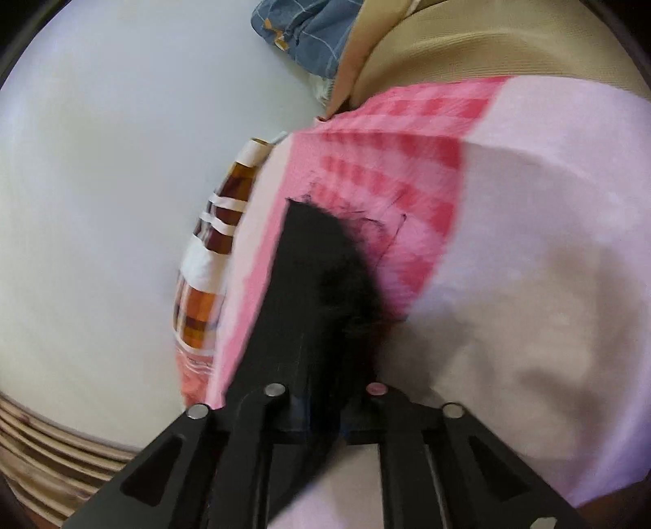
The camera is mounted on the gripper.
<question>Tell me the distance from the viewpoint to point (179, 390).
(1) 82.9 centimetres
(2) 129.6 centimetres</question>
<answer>(1)</answer>
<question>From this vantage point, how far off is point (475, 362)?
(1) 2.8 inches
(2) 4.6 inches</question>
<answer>(1)</answer>
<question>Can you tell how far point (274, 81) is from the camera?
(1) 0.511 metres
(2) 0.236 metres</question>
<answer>(1)</answer>
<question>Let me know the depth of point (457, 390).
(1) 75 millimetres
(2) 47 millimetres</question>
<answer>(1)</answer>
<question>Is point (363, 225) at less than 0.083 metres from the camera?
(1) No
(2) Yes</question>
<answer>(1)</answer>
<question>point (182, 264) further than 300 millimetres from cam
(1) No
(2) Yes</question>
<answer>(2)</answer>
